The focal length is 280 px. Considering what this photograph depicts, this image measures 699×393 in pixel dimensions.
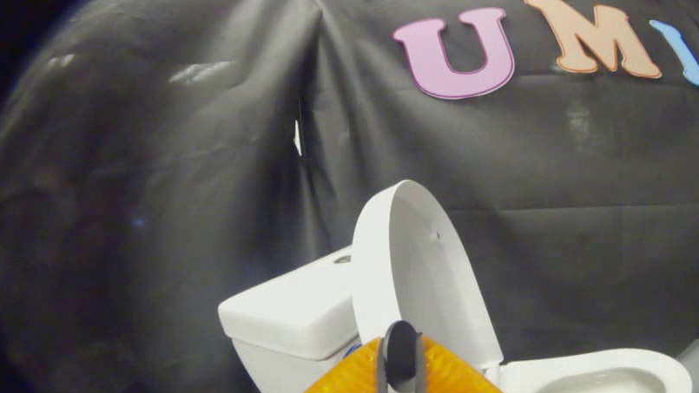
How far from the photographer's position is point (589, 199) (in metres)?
0.498

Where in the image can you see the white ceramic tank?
[295,312]

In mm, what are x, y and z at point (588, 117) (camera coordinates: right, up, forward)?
(559, 255, 492)

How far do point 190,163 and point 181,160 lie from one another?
0.022 meters

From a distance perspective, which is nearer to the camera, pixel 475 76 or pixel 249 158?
pixel 249 158

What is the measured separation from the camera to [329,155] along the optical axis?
720 mm

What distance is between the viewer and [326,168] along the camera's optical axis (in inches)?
28.16

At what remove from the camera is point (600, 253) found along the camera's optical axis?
47.2 centimetres

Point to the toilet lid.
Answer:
[412,265]

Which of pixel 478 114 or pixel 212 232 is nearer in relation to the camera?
pixel 212 232

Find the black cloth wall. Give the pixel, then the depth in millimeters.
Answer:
(187, 135), 492 millimeters

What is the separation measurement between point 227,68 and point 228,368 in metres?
0.723

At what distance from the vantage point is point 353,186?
717 mm

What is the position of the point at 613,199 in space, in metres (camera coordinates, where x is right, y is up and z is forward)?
(0.613, 0.021, 0.461)

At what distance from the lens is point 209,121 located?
524 millimetres

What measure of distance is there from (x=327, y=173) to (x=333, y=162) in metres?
0.035

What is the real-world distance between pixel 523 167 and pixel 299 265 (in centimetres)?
58.2

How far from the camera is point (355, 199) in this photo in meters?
0.710

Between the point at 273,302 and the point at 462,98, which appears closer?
the point at 273,302

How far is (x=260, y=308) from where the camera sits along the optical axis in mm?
190
